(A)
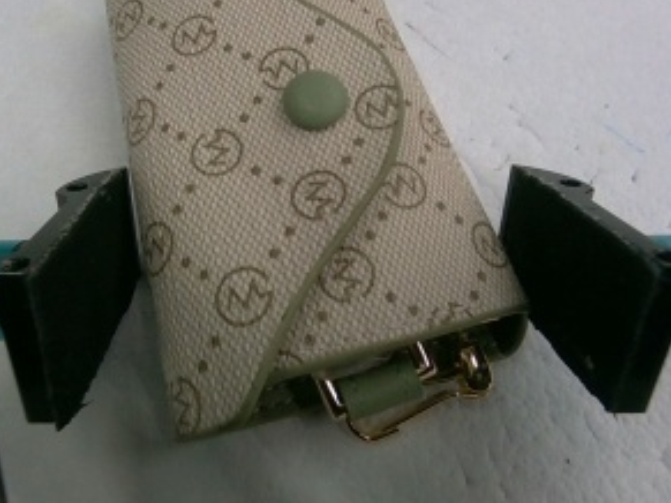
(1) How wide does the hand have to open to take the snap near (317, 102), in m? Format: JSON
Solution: {"result_m": 0.010}
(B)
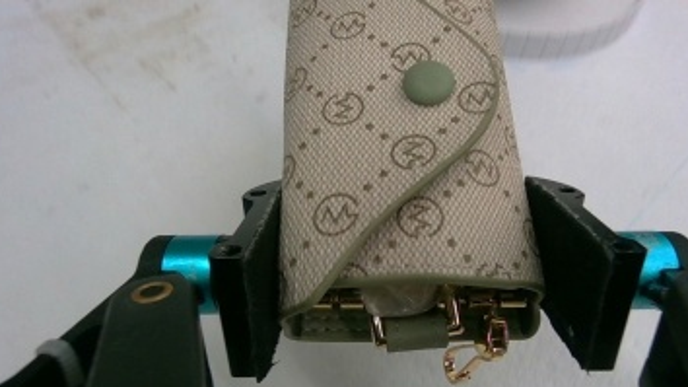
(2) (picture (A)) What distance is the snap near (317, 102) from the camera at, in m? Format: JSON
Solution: {"result_m": 0.075}
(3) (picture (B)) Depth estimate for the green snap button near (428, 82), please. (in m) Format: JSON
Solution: {"result_m": 0.096}
